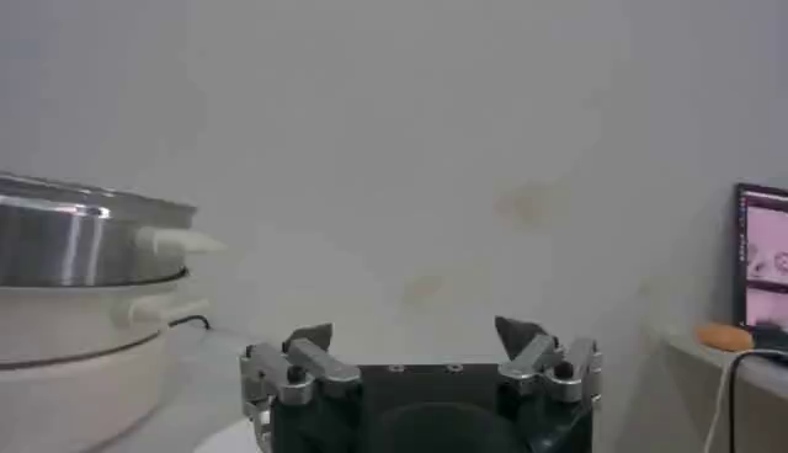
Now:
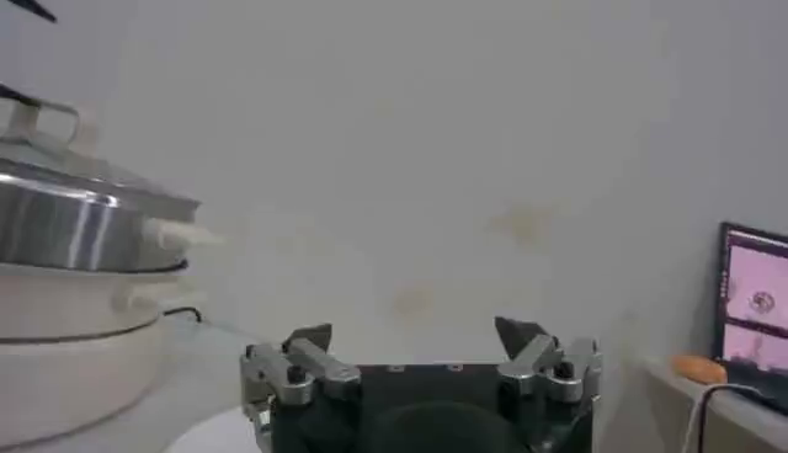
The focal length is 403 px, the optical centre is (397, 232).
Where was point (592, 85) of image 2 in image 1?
[590, 54]
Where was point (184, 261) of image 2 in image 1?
[184, 269]
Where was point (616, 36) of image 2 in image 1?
out of view
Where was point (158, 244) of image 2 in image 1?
[153, 253]
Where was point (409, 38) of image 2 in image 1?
[397, 23]
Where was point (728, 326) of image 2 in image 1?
[750, 290]
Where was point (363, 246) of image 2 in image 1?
[368, 240]
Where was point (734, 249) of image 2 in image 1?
[750, 210]
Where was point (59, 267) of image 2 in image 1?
[54, 286]
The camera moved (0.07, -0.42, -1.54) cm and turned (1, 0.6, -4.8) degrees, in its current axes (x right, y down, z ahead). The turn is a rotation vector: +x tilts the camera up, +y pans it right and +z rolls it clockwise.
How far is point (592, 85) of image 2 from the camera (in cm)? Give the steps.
In image 1: (590, 54)
Lens distortion: small
With the camera's turn undone = (590, 54) rotated by (-1, -0.6, 4.8) degrees = (597, 80)
Disparity in x = 597 - 592 = 5 px, too small to triangulate
Estimated depth ≈ 68.9 cm
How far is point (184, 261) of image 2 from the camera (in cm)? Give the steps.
In image 1: (184, 269)
Lens distortion: small
With the camera's turn undone = (184, 269) rotated by (-1, -0.6, 4.8) degrees = (176, 258)
Disparity in x = 176 - 184 = -8 px, too small to triangulate
Estimated depth ≈ 45.2 cm
